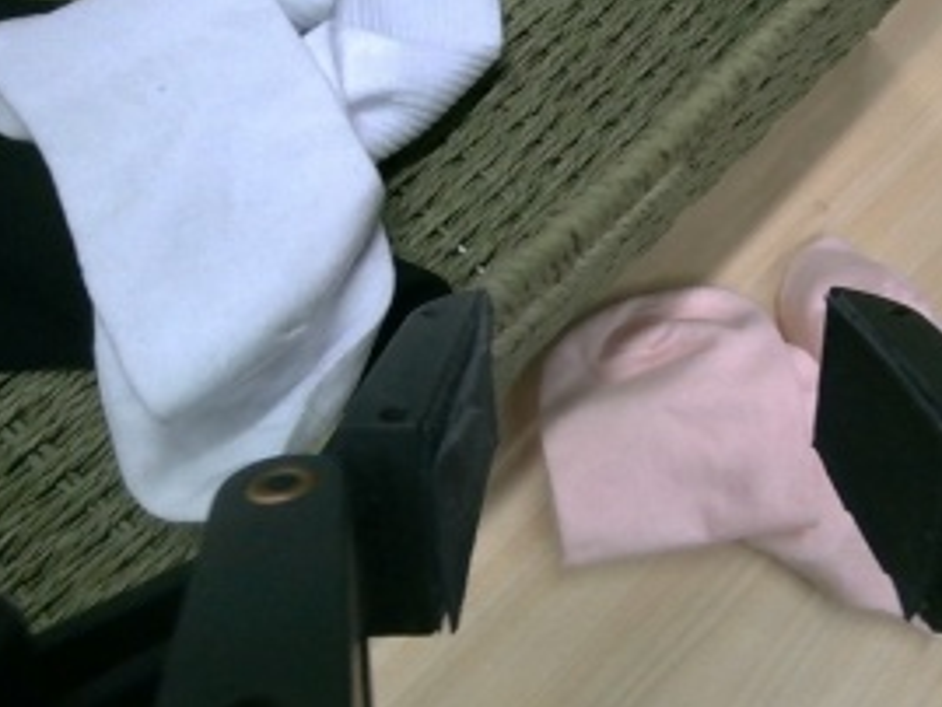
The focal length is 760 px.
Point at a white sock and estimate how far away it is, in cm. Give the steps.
Location: (211, 169)
Edges: (84, 274), (370, 169)
Apparent size = √((370 - 84)² + (274 - 169)²) = 305 px
True size ≈ 8.0 cm
Distance from the camera = focal length × true size / apparent size = 760 × 8.0 / 305 = 19.9 cm
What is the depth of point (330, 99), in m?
0.227
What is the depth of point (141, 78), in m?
0.220
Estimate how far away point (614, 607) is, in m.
0.233
